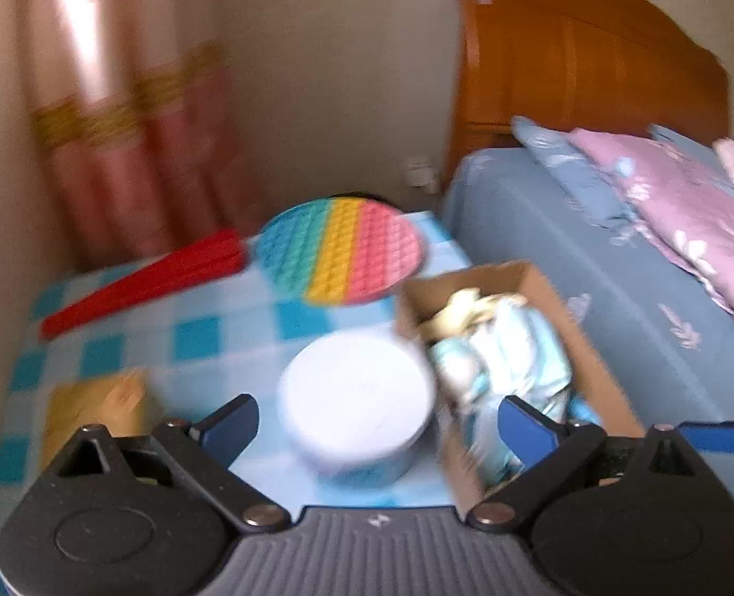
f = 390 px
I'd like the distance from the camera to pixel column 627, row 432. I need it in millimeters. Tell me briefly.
Close to 234 mm.
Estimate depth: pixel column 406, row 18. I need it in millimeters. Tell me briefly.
925 mm.
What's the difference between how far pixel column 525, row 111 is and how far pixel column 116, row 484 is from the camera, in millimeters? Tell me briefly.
Close to 946 mm.
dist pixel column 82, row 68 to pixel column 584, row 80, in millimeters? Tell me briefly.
Just about 1311 mm.
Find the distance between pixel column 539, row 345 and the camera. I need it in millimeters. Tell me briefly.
Roughly 278 mm.
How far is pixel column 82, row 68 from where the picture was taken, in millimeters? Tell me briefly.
Depth: 319 mm.
